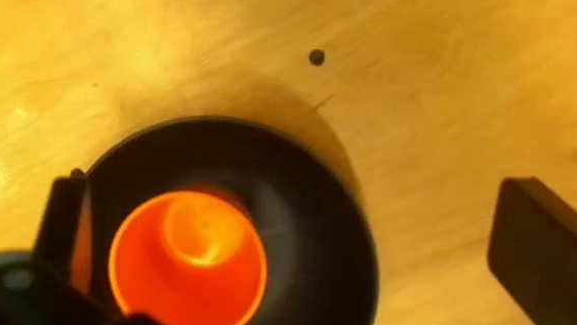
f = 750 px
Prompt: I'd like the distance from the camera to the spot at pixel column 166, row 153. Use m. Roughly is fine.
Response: 0.42

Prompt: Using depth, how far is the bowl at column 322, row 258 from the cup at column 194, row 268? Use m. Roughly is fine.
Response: 0.08

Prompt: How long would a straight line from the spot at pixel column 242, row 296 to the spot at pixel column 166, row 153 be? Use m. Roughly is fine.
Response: 0.09

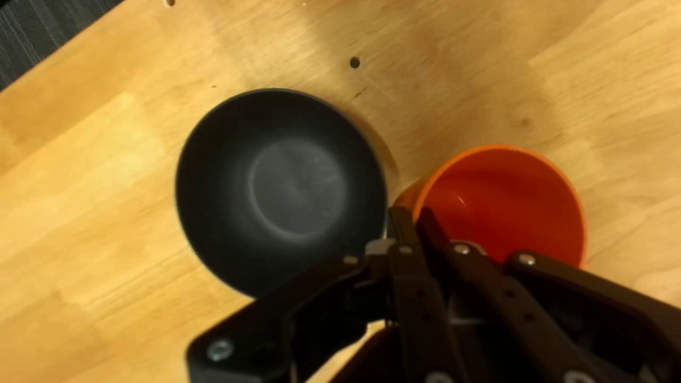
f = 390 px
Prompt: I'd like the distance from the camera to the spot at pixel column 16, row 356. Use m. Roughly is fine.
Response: 0.47

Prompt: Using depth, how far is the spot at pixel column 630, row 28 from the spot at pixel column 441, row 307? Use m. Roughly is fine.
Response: 0.33

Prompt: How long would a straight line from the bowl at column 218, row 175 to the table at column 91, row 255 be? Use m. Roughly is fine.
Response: 0.20

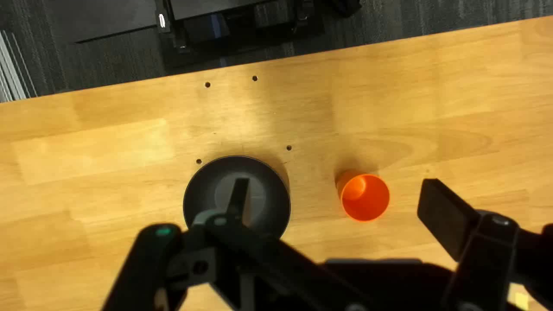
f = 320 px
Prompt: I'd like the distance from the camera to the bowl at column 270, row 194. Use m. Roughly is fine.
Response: 0.57

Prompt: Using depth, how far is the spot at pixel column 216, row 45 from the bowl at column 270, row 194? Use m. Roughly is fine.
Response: 0.89

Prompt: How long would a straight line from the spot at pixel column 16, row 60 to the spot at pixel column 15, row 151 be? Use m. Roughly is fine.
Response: 0.98

